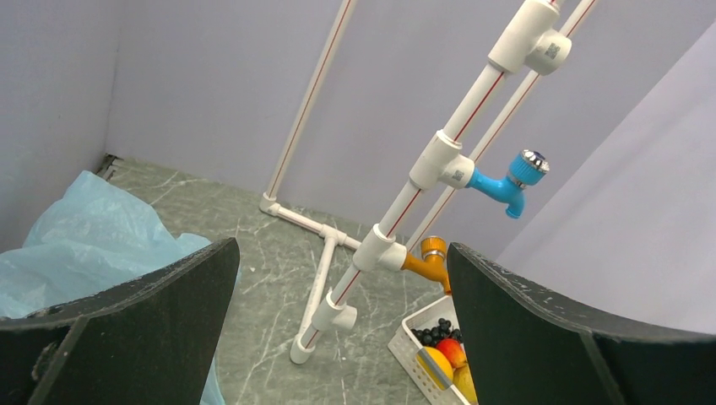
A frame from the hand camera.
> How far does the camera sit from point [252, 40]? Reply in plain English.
I'd say 0.757 metres.
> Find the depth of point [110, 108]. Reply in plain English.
0.790 metres.
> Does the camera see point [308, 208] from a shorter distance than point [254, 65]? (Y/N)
N
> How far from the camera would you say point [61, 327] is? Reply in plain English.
0.061 metres or so.
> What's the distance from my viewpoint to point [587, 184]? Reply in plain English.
About 1.036 metres from the camera.
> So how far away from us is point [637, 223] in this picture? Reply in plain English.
It's 0.889 metres away.
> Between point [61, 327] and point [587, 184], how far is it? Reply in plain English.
About 1.209 metres.
